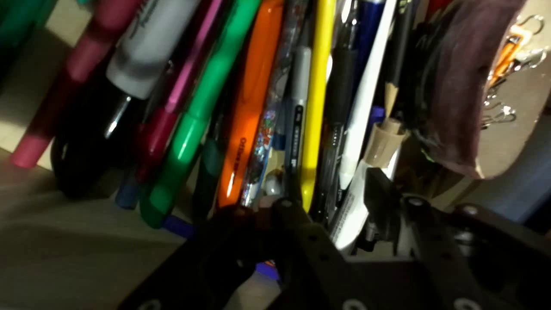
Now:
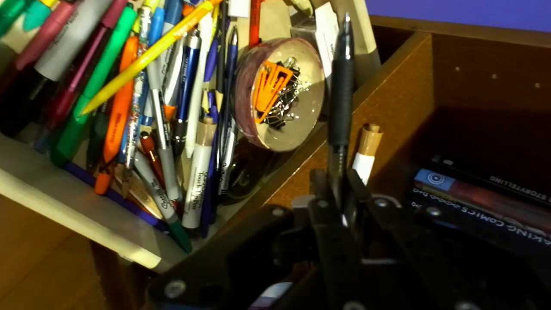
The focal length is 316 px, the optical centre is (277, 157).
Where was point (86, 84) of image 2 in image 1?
[193, 95]
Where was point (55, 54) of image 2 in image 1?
[141, 43]
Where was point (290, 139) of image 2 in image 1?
[494, 152]
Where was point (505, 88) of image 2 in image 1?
out of view
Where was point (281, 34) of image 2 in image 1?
out of view
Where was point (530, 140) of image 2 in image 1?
out of view
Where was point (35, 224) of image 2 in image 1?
hidden
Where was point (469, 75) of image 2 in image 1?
out of view
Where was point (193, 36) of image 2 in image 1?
out of view
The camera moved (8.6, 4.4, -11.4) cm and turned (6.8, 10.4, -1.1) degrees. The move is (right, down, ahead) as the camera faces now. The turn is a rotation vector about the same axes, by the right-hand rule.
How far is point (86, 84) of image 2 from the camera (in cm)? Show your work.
Match in image 1: (193, 95)
Lens distortion: small
With the camera's turn undone = (193, 95) rotated by (-6.8, -10.4, 1.1) degrees = (131, 128)
Disparity in x = 131 - 86 = 45 px
Pixels from centre = 131 - 277 = -146 px
Depth = (focal length · move right - pixels from centre · move ahead) / disparity = (316 · 8.6 - (-146) · (-11.4)) / 45 = (2717.6 - 1664.4) / 45 = 1053.2 / 45 = 23.4 cm
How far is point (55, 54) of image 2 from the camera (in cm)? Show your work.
Match in image 1: (141, 43)
Lens distortion: small
With the camera's turn undone = (141, 43) rotated by (-6.8, -10.4, 1.1) degrees = (75, 72)
Disparity in x = 75 - 55 = 20 px
Pixels from centre = 75 - 277 = -202 px
Depth = (focal length · move right - pixels from centre · move ahead) / disparity = (316 · 8.6 - (-202) · (-11.4)) / 20 = (2717.6 - 2302.8) / 20 = 414.8 / 20 = 20.7 cm
